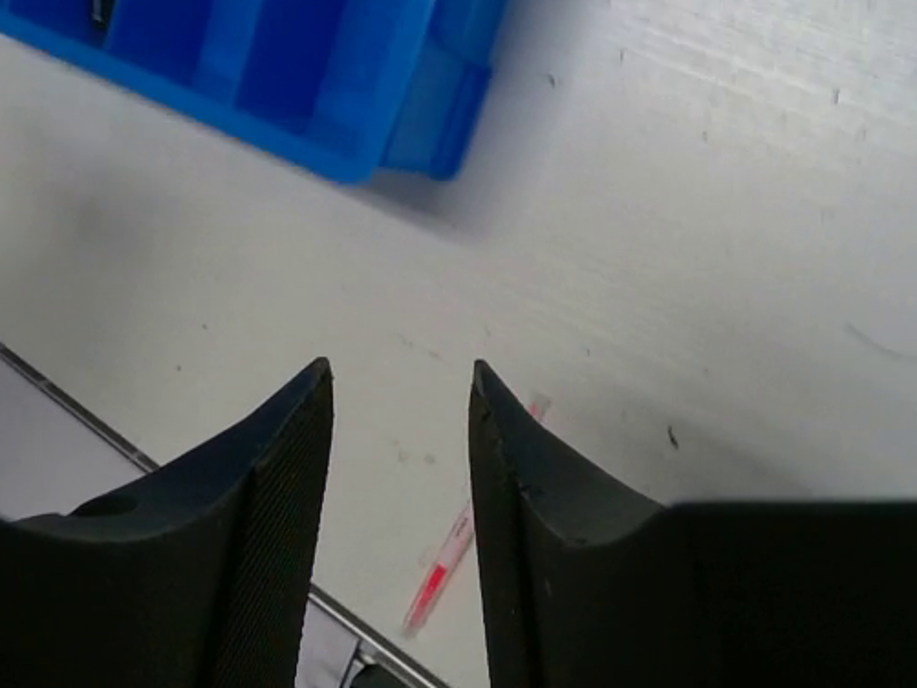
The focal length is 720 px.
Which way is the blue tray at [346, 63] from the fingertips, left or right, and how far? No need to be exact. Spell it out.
Four centimetres left
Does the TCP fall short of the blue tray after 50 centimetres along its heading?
No
